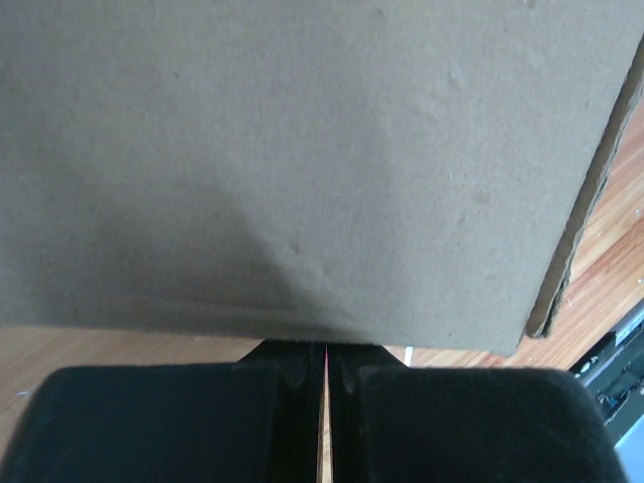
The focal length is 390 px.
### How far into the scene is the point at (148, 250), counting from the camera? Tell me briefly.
Roughly 0.091 m from the viewpoint.

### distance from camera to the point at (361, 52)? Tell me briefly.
Somewhere near 0.079 m.

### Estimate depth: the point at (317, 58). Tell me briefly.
About 0.078 m.

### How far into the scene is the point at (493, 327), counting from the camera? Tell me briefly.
Around 0.107 m.

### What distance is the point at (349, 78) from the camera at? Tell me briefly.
Maybe 0.080 m.

